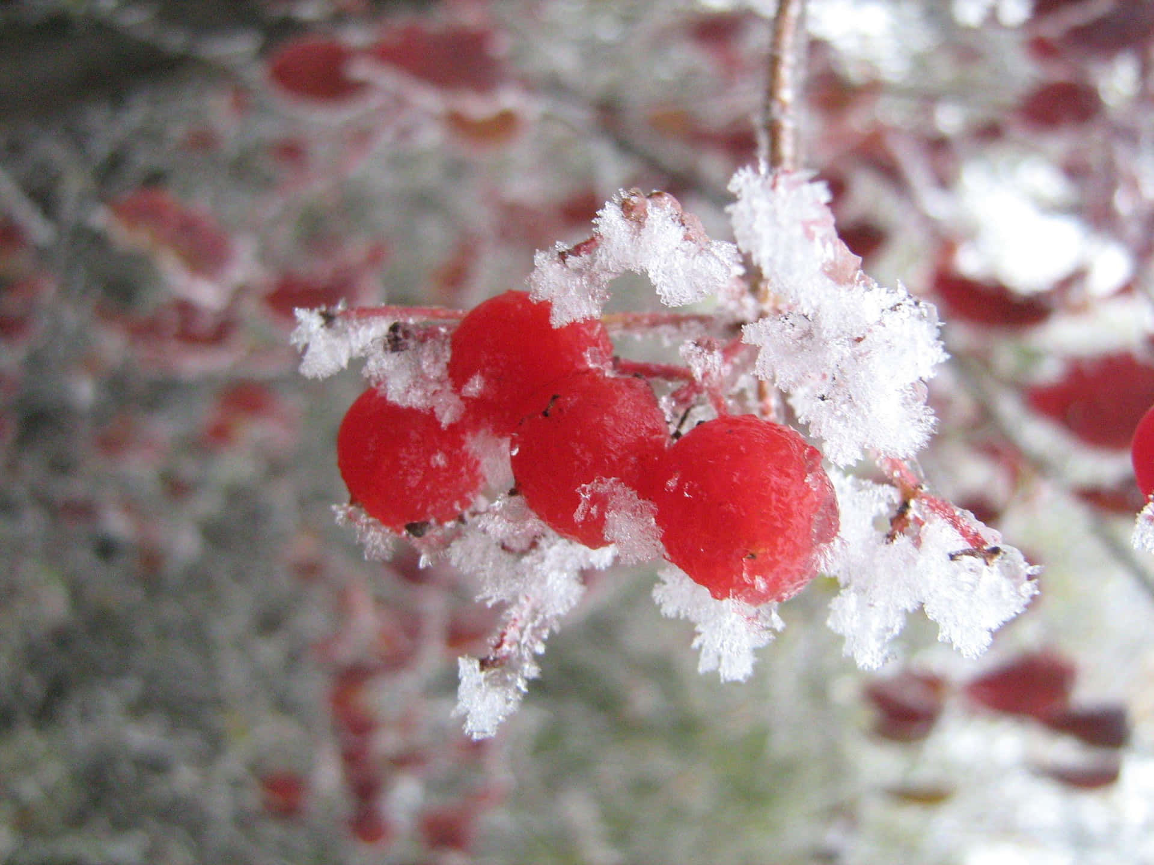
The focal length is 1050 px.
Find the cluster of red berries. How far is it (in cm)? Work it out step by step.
Pixel: (590, 444)
Edge pixels: (361, 396), (836, 520)
Size in pixels = √((836 - 361)² + (520 - 396)²) = 491 px
Physical size ≈ 2.4 cm
Distance = focal length · physical size / size in pixels = 1050 · 2.4 / 491 = 5.1 cm
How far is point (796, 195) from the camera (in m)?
0.05
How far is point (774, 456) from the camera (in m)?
0.05
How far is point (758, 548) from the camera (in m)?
0.05
